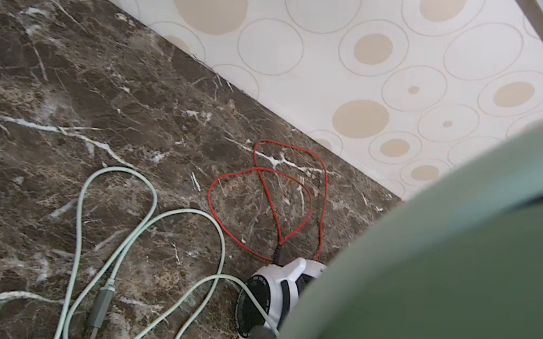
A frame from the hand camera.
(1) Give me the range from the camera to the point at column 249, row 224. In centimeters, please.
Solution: 53.7 centimeters
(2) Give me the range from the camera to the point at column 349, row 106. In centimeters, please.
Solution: 64.3 centimeters
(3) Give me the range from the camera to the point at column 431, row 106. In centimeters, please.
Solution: 61.9 centimeters
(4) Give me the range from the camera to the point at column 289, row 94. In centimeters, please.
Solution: 63.4 centimeters
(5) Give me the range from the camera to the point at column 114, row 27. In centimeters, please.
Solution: 49.2 centimeters
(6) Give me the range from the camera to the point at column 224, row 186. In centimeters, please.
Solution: 52.9 centimeters
